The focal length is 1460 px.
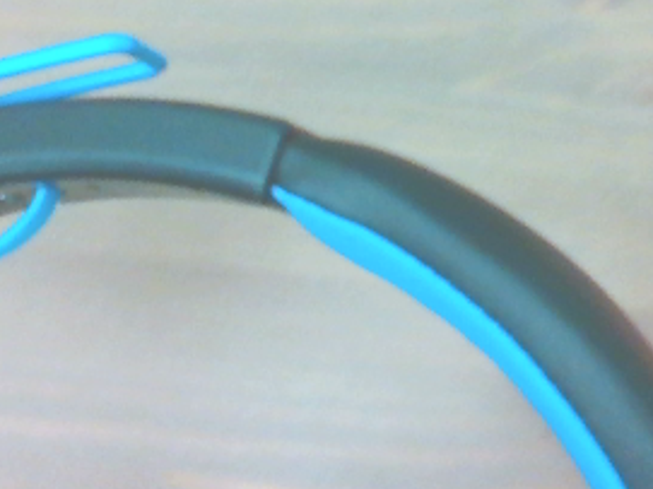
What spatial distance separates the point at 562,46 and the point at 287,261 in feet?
0.236

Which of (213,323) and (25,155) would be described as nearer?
(25,155)

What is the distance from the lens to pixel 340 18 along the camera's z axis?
0.995ft

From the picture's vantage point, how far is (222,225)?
0.306m

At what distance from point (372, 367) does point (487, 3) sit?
7.9 centimetres

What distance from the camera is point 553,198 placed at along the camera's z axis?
0.973 feet

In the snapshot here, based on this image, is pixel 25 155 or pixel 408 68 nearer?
pixel 25 155

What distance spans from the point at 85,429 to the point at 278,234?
0.057m

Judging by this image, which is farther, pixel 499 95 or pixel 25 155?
pixel 499 95

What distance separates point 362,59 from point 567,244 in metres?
0.057

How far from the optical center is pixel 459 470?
0.298m

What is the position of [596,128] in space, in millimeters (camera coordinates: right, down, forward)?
(55, -23, 295)

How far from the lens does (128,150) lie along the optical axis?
6.73 inches

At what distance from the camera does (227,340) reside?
0.306 metres

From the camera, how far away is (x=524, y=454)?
0.973ft

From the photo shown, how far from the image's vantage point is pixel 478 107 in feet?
0.981

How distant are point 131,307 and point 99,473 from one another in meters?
0.034

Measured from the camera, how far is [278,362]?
0.304m

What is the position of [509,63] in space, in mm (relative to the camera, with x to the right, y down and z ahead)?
(38, -37, 298)

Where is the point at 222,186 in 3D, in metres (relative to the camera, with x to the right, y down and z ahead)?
(-0.012, -0.007, 0.169)

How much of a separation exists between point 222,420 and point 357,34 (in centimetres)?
8.4
